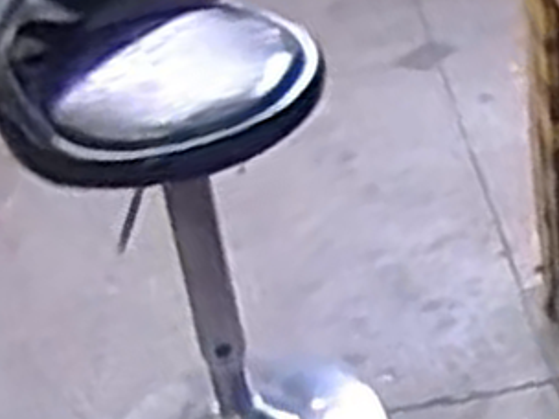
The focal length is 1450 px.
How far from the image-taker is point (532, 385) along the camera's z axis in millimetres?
1936

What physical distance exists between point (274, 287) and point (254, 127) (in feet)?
2.701

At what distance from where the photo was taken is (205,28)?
1682 millimetres

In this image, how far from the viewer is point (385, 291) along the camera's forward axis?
7.226 feet

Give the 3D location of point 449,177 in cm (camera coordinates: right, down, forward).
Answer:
(28.7, -5.4, 243.6)

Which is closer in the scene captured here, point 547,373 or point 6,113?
point 6,113

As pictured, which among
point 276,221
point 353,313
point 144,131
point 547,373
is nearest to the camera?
point 144,131

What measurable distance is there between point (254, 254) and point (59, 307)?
12.55 inches

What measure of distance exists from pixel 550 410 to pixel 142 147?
2.357 feet

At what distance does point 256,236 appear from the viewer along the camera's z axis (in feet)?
7.738

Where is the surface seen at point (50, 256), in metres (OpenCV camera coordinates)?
(-0.365, 0.074, 2.362)

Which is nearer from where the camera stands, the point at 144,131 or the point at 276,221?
the point at 144,131

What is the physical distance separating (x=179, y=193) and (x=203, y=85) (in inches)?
7.31

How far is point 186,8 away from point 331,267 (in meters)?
0.713

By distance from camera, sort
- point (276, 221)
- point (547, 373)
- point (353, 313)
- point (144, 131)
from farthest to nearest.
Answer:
point (276, 221)
point (353, 313)
point (547, 373)
point (144, 131)

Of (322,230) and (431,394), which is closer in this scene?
(431,394)

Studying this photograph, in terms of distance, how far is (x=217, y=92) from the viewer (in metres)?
1.624

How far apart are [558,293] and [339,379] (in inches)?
13.02

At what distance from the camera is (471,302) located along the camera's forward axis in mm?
2130

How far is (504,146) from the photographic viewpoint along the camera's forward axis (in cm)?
244.8

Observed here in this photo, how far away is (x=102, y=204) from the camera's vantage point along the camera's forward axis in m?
2.445

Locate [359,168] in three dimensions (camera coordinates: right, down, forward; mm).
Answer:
(141, -73, 2555)

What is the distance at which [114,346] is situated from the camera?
2.138 m
